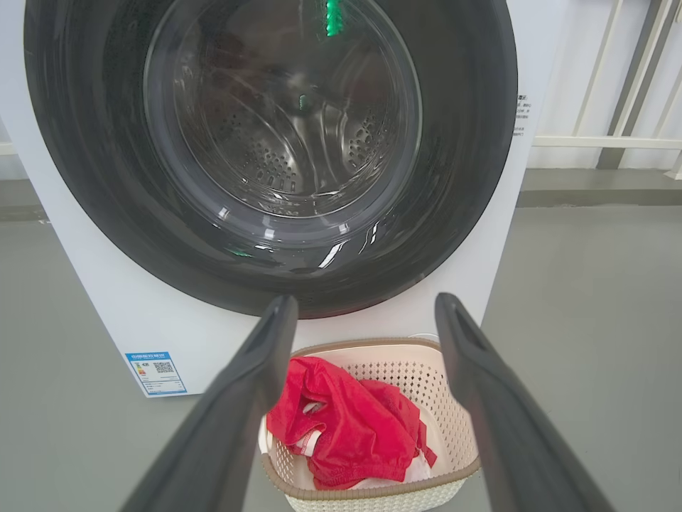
How far back from the lens is the spot at (62,163) in centimeters?
34.6
What's the z-distance of the spot at (463,174) from the camera in centimeters?
37.0
Which has the lower depth value, the spot at (333,216) or the spot at (445,151)?
spot at (445,151)
Quick one: the spot at (373,431) nearer the lens than the spot at (491,132)? True or false?
false
Compute the depth of the spot at (368,91) in camera coordinates. (Unit: centimeters)
37.3
For the log: distance between the spot at (373,431) and the spot at (368,91) in centimeters?
42.5
What is the distance between the spot at (62,163) and the spot at (445,151), measured point to point in centimeters?
38.5
